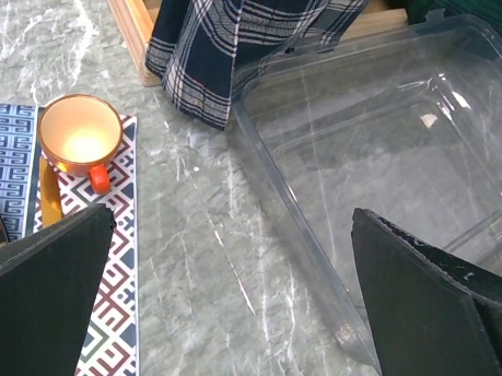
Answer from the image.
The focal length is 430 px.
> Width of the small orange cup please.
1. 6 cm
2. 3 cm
1
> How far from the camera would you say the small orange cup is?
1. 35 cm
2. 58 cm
1
